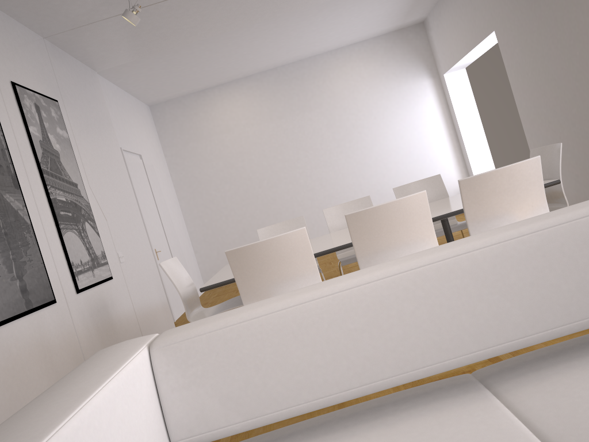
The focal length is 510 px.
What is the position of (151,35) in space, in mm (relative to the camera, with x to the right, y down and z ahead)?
(-1599, -1955, 5704)

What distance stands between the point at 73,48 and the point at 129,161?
1.93 metres

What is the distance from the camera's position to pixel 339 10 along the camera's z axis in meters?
7.26

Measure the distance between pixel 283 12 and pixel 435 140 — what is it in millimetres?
4176

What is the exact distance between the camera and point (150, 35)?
5.72 meters

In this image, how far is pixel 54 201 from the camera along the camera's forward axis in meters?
4.16

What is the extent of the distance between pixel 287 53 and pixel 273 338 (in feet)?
26.0

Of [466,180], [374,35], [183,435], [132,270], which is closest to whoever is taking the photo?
[183,435]

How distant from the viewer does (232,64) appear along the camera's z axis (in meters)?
8.25

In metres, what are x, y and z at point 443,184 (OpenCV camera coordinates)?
(1.41, -0.25, 4.84)

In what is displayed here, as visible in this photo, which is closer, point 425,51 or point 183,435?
point 183,435

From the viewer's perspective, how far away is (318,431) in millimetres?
1241

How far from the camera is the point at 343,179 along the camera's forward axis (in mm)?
9252

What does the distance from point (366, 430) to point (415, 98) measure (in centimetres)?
867

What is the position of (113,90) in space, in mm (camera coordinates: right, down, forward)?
(-2616, -1738, 7375)

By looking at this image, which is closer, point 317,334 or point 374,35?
point 317,334

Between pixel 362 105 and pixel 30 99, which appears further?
pixel 362 105

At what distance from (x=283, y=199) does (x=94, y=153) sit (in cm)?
434

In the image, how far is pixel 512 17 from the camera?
20.0 ft

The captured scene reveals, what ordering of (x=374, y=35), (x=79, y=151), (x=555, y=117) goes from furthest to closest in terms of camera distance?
(x=374, y=35) → (x=555, y=117) → (x=79, y=151)

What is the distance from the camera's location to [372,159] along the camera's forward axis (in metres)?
9.25

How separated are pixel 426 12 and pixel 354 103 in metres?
1.93

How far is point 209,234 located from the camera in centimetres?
928
